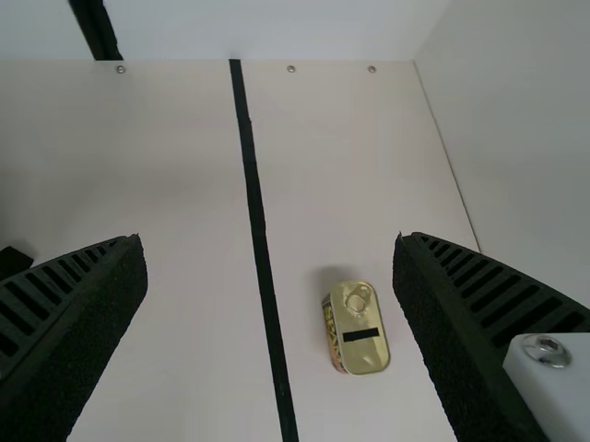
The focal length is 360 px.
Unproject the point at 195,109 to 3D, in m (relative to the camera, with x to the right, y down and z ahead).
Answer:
(-0.144, -0.161, 0.523)

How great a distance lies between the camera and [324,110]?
0.562 meters

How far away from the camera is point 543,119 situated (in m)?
0.410

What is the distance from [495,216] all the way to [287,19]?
15.92 inches

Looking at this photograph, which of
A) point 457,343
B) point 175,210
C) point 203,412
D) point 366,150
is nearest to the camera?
point 457,343

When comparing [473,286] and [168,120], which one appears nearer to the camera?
[473,286]

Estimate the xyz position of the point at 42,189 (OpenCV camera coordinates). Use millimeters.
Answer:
(-312, -39, 442)

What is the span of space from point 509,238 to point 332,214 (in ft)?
0.764

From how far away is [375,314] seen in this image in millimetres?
410

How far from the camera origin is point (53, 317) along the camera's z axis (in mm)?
75

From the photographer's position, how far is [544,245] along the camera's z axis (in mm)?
421

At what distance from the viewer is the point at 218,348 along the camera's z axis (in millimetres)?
410

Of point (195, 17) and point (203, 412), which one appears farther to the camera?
point (195, 17)

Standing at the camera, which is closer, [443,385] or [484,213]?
[443,385]

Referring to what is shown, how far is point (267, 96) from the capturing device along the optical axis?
1.815ft

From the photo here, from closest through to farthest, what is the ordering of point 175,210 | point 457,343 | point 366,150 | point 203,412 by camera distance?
point 457,343 < point 203,412 < point 175,210 < point 366,150

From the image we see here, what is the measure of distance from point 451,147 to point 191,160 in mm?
393

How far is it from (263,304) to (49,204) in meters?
0.287

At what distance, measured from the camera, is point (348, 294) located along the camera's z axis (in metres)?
0.412

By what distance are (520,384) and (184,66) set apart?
591 mm

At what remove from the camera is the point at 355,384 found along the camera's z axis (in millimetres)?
421

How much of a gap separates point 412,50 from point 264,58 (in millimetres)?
255

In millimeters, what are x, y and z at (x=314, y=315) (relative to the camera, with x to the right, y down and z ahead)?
(24, 116, 443)
